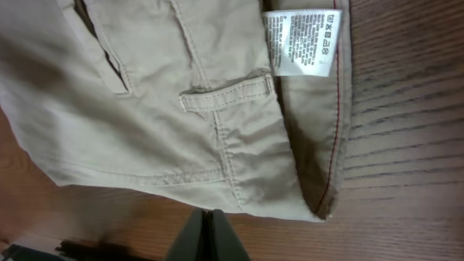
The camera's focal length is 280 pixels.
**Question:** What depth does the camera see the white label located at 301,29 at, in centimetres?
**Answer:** Approx. 14.0 cm.

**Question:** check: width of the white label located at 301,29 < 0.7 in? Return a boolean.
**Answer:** False

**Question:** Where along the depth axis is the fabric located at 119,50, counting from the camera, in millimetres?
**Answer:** Approx. 170 mm.

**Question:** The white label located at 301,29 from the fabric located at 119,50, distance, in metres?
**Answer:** Approx. 0.105 m.

